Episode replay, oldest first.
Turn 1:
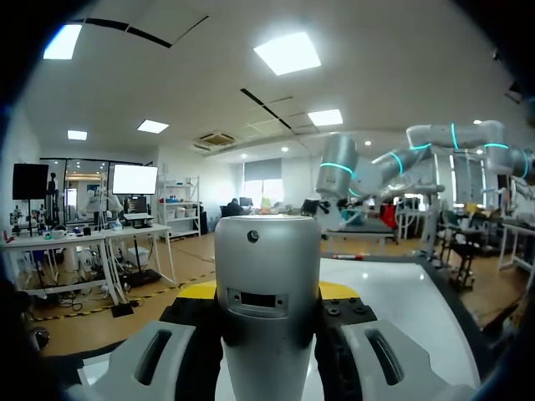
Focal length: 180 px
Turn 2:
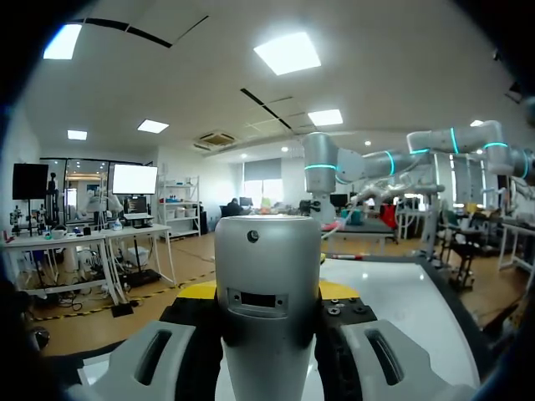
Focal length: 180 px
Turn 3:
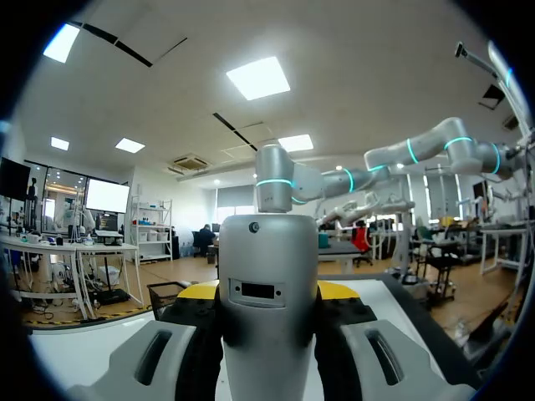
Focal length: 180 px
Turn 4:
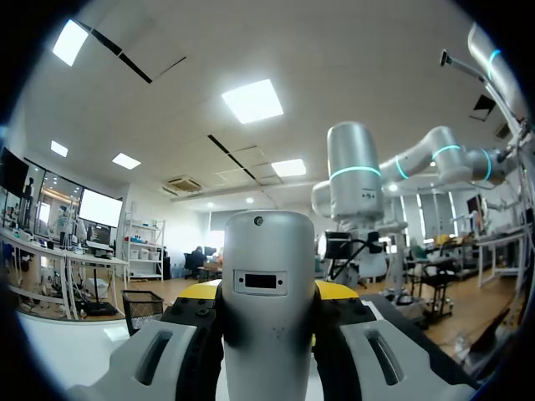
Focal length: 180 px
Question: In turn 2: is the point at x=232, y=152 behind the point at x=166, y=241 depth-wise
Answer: Yes

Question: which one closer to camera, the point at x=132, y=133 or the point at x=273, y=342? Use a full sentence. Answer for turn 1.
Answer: In the comparison between the point at x=132, y=133 and the point at x=273, y=342, the closer to the camera is the point at x=273, y=342.

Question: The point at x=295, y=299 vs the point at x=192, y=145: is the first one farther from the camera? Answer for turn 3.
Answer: No

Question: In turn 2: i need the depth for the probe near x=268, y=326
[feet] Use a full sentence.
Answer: Along the camera's viewing axis, the probe near x=268, y=326 is 0.2 ft out.

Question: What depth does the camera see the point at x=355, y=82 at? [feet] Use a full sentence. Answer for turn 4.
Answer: Looking through the camera, the point at x=355, y=82 is about 4.8 ft away.

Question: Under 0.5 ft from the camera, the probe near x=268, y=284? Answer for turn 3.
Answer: Yes

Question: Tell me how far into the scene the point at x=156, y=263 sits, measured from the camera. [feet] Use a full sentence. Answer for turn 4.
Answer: Judging by eye, the point at x=156, y=263 is 13.4 ft from the camera.

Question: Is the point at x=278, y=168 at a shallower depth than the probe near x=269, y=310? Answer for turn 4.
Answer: No

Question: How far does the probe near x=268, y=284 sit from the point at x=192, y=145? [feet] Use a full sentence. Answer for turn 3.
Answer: From the point at x=192, y=145 to the probe near x=268, y=284 it is 12.2 ft.

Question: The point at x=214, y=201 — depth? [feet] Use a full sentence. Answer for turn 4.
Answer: The camera is separated from the point at x=214, y=201 by 16.7 ft.

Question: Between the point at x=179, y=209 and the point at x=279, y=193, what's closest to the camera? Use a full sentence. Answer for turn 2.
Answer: Of the point at x=179, y=209 and the point at x=279, y=193, nearest the camera position is the point at x=179, y=209.

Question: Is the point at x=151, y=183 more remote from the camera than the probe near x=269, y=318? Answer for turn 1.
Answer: Yes

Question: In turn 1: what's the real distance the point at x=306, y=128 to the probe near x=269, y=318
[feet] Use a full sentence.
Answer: Between the point at x=306, y=128 and the probe near x=269, y=318, the distance is 13.3 ft.

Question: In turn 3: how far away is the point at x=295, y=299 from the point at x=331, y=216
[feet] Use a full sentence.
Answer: The distance separating the point at x=331, y=216 and the point at x=295, y=299 is roughly 5.5 ft.

